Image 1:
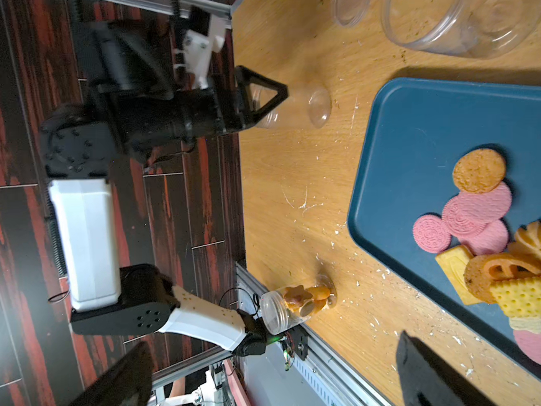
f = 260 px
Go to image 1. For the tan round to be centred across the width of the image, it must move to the left.
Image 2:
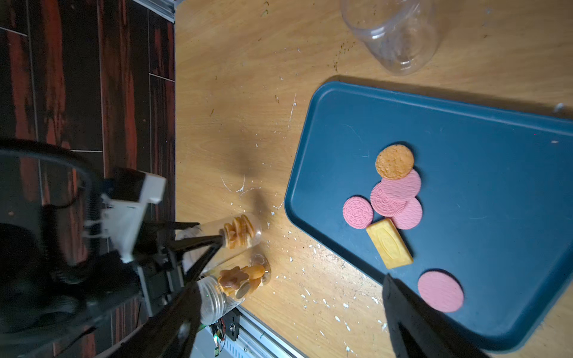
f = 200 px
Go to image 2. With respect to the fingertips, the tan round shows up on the right side of the frame.
